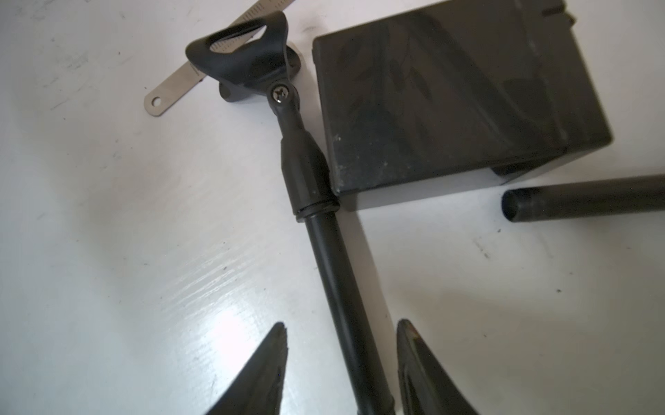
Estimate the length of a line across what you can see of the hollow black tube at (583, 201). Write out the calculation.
Physical size ≈ 1.6 cm
Edge pixels: (582, 182), (585, 216)
Size in pixels = √((585 - 582)² + (216 - 182)²) = 34 px
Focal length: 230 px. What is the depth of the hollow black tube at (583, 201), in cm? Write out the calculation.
Distance from the camera = focal length × physical size / size in pixels = 230 × 1.6 / 34 = 10.8 cm
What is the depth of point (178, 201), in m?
0.149
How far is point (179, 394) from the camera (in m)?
0.128
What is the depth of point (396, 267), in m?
0.127
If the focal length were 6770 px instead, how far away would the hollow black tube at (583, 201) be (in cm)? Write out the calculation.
Distance from the camera = focal length × physical size / size in pixels = 6770 × 1.6 / 34 = 318.6 cm
